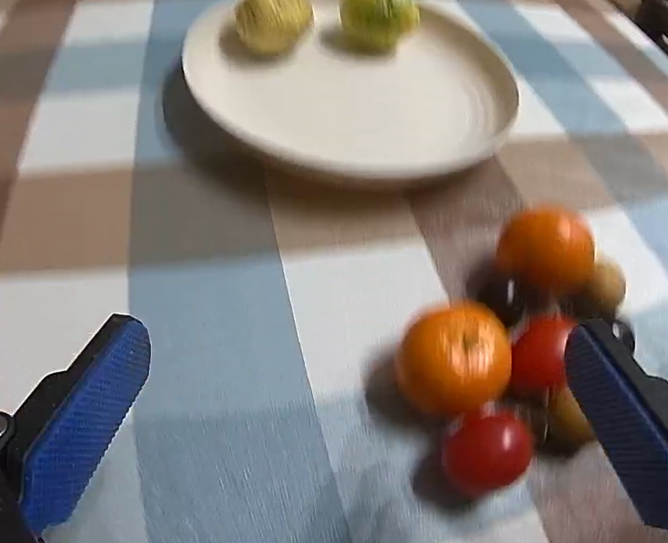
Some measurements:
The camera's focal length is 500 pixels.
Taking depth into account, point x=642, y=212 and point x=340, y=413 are 0.245 metres apart.
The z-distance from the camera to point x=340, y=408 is 0.204 metres.
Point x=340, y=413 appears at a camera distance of 0.203 metres.
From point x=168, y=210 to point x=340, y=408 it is 0.134 metres.
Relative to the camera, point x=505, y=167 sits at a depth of 0.303 metres.
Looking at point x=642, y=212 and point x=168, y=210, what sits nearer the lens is point x=168, y=210.
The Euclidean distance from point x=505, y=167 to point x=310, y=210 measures 0.132 metres.
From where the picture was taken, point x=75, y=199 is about 0.246 metres away.
